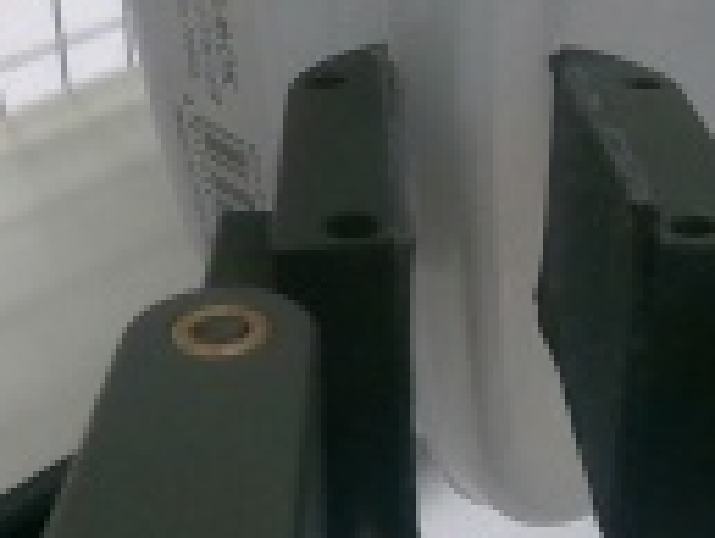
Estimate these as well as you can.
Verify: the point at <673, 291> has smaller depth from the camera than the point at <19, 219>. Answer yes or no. Yes.
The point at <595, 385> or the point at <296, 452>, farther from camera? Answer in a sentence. I'd go with the point at <595, 385>.
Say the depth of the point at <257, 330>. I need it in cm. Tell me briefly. Roughly 7.5 cm.
